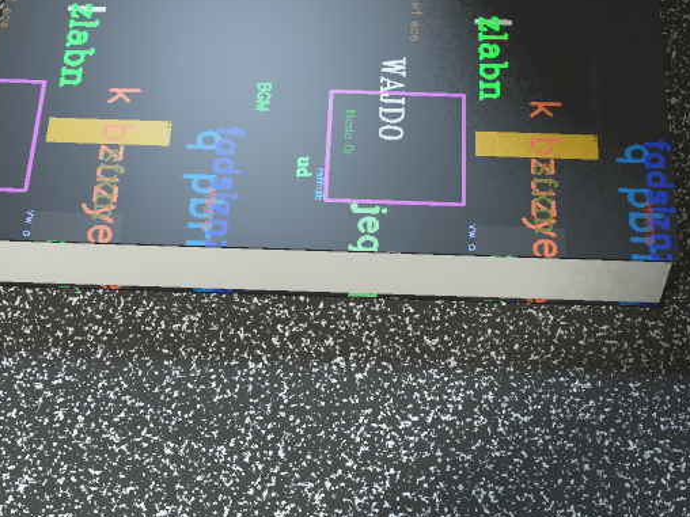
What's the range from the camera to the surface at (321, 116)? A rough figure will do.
58 centimeters
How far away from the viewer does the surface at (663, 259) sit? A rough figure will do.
54 centimeters
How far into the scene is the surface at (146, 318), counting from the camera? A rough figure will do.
57 centimeters
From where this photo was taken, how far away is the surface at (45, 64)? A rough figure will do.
59 centimeters
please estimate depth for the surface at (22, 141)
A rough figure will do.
57 centimeters
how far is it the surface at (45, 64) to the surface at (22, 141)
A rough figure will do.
4 centimeters
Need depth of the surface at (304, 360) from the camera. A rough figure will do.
56 centimeters
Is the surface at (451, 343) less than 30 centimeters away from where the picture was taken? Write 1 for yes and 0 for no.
0
